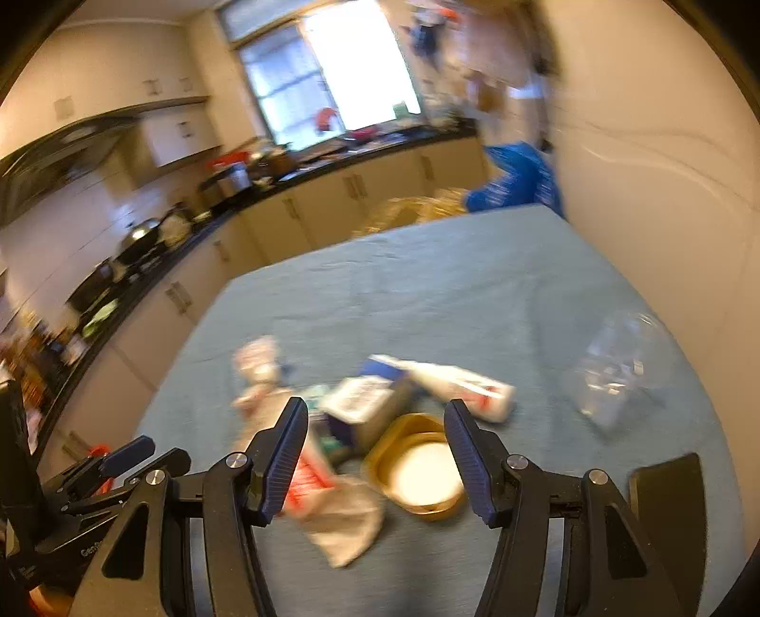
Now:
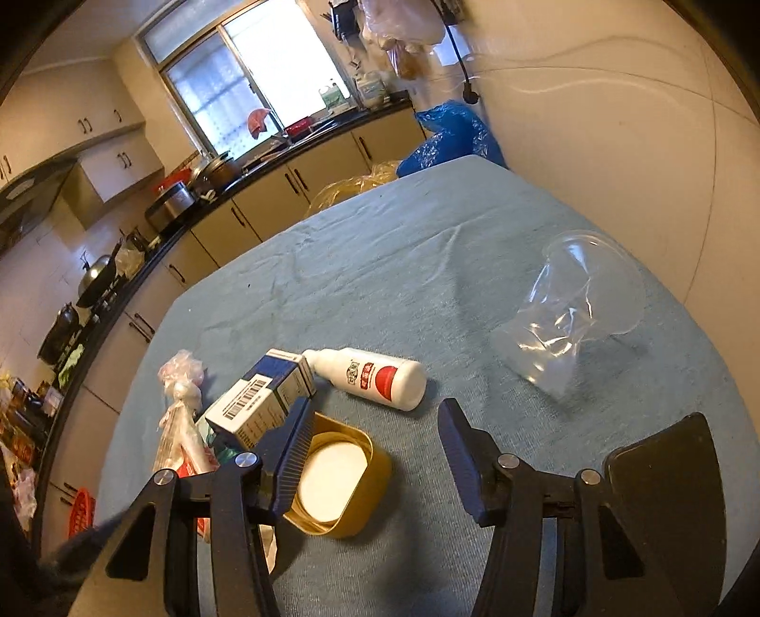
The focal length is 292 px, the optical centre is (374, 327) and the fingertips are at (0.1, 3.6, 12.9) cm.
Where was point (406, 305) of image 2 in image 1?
[489, 337]
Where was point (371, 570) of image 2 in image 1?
[458, 548]
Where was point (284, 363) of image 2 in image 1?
[390, 369]
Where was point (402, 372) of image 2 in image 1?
[499, 393]
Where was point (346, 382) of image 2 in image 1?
[444, 393]
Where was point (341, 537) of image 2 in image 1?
[433, 520]
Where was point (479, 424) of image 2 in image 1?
[545, 439]
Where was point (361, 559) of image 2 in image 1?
[451, 538]
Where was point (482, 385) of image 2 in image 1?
[550, 411]
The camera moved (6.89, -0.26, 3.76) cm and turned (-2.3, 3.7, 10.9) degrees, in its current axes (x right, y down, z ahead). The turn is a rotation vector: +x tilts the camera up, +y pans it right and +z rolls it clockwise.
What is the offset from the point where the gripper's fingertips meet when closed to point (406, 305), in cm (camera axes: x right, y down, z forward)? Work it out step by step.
Same point in image 1: (489, 337)
Lens distortion: too large to triangulate
Depth by eye ≈ 24.1 cm
Right of the camera = (x − centre x) × depth ÷ focal length = (406 − 374) × 24.1 ÷ 292 = 2.6 cm
Down from the camera = (y − centre y) × depth ÷ focal length = (305 − 327) × 24.1 ÷ 292 = -1.8 cm
Offset = (right, down, depth) − fingertips = (2.6, -1.8, 24.1) − (0.1, 3.6, 12.9) = (2.5, -5.4, 11.2) cm
If I closed now, would that point be between the fingertips? no
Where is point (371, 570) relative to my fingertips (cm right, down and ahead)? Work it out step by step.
Same point in image 1: (458, 548)
Lens distortion: too large to triangulate
Depth by eye ≈ 11.5 cm
Right of the camera ≈ -0.2 cm
Down from the camera ≈ 12.9 cm
Offset = (right, down, depth) − fingertips = (-0.2, 12.9, 11.5) − (0.1, 3.6, 12.9) = (-0.3, 9.3, -1.4) cm
If I closed now, would that point be between the fingertips? no
